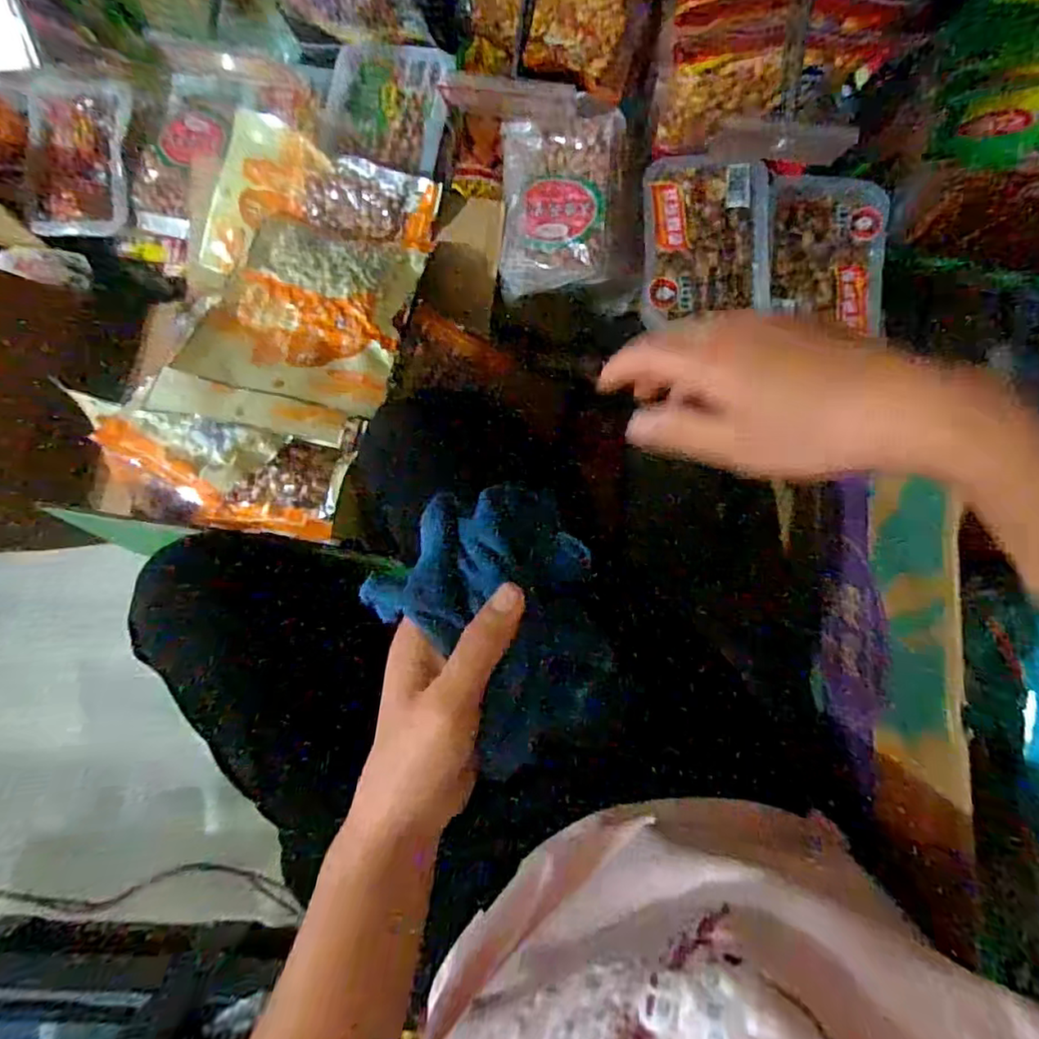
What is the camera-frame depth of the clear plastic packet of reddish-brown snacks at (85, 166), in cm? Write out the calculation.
Edges: (80, 77), (76, 237)
Real size across the view: about 18.0 cm
Size in pixels = sqrt((80 - 76)^2 + (237 - 77)^2) = 160 px
Focal length: about 620 px
Depth = focal length * real size / size in pixels = 620 * 18.0 / 160 = 69.8 cm
